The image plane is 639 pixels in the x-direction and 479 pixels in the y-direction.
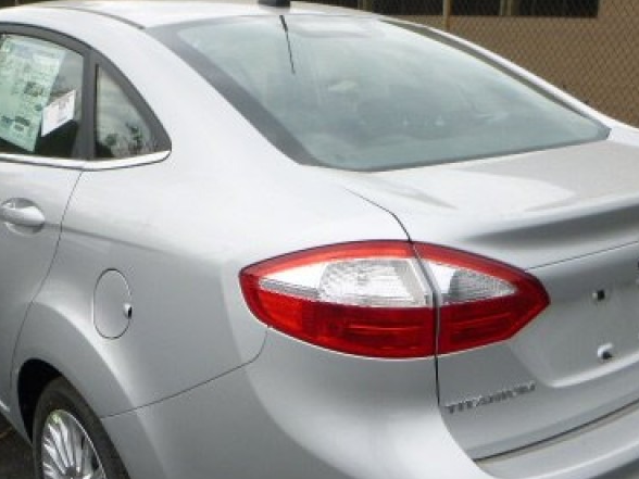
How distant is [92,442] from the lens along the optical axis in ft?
7.02

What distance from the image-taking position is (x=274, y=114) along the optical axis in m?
2.15

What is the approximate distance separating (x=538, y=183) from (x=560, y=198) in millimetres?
104

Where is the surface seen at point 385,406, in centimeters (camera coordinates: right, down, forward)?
(13, 32, 165)

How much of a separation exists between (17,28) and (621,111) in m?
14.5

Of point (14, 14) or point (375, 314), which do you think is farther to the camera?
point (14, 14)

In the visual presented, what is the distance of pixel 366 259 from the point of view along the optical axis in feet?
5.47

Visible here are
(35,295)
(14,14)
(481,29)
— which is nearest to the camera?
(35,295)

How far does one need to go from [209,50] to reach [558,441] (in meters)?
1.37

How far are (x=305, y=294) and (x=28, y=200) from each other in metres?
1.11

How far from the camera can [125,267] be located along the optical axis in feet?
6.58

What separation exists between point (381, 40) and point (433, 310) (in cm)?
143

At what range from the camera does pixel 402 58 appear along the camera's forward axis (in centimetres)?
275

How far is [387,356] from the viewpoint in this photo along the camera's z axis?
1641 mm

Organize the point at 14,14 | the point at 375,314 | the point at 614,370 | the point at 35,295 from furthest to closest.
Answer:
the point at 14,14 → the point at 35,295 → the point at 614,370 → the point at 375,314

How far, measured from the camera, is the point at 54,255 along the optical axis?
7.45 ft

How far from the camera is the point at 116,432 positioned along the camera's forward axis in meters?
2.00

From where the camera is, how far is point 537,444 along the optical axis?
1.79 metres

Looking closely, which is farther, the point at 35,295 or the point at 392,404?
the point at 35,295

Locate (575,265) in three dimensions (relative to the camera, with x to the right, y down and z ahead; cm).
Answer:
(53, 6, 180)

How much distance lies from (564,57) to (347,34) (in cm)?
1477

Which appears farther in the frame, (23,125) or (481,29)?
(481,29)

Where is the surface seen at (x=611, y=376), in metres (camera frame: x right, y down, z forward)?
(0.66, 0.31, 1.95)
